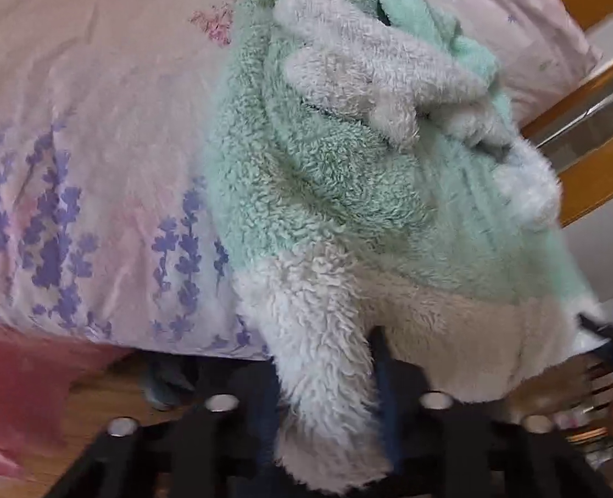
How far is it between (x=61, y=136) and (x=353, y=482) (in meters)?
0.168

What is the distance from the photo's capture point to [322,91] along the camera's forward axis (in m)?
0.167

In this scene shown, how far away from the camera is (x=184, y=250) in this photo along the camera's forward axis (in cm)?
12.2

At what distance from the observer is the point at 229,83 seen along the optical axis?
0.525ft

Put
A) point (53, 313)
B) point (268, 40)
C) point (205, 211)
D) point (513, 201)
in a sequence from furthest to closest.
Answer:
point (513, 201), point (268, 40), point (205, 211), point (53, 313)

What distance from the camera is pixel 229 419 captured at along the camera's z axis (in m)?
0.073

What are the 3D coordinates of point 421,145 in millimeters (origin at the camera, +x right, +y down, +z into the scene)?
(84, -77, 232)

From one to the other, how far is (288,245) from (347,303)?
0.088ft

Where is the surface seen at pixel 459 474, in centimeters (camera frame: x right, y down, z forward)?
(2.9, 4.4, 5.0)

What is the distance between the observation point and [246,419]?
7.7 centimetres

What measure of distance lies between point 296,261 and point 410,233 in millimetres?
90

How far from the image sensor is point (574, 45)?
0.416m

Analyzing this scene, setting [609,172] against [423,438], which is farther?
[609,172]

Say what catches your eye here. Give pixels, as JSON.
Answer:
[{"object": "bed", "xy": [31, 144]}, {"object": "wooden floor", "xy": [74, 418]}]

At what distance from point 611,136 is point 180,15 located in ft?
6.471

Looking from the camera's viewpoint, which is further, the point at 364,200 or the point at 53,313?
the point at 364,200

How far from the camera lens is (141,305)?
0.354 ft

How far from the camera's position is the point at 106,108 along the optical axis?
0.406ft
